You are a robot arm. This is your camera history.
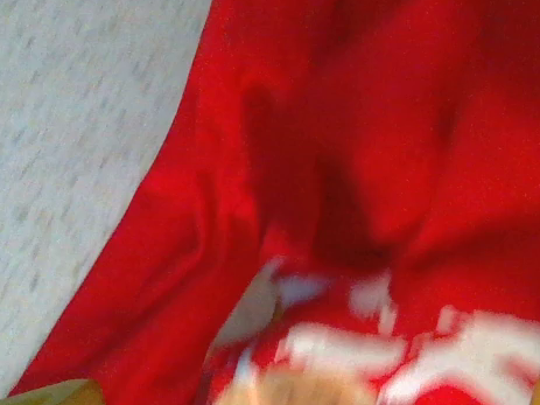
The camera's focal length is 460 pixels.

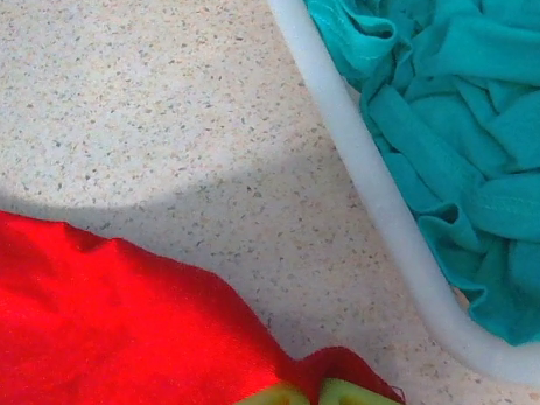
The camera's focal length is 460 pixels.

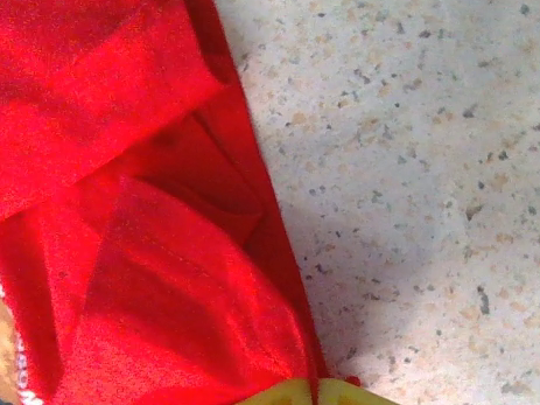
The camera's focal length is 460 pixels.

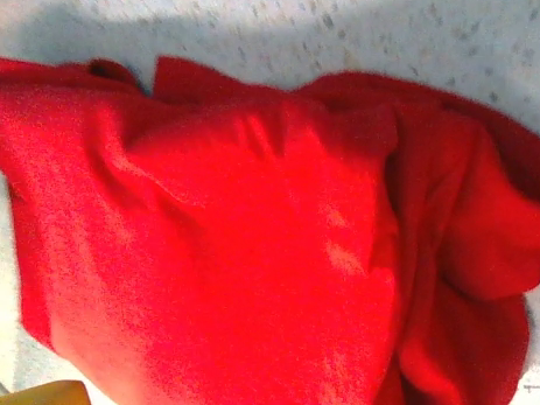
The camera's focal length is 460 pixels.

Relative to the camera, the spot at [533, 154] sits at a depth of 122 millimeters.
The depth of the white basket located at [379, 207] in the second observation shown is 162 millimeters.
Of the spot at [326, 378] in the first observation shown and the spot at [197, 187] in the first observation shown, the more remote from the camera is the spot at [197, 187] in the first observation shown.
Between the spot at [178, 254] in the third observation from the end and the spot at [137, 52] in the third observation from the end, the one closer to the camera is the spot at [178, 254] in the third observation from the end.
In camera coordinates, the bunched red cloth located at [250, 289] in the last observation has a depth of 154 millimeters.
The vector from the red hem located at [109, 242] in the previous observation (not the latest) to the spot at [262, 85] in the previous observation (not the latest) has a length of 69 millimeters.
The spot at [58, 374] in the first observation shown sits 203 millimeters from the camera.
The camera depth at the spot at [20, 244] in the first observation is 220 millimeters.
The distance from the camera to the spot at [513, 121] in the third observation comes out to 111 millimeters.
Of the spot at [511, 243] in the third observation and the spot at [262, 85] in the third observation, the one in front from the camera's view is the spot at [511, 243] in the third observation.
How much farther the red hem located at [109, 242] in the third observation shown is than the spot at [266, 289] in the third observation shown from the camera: 21 millimeters.
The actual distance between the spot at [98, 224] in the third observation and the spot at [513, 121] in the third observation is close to 134 millimeters.
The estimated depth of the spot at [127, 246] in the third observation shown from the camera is 146 millimeters.
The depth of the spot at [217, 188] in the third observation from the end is 296 millimeters.
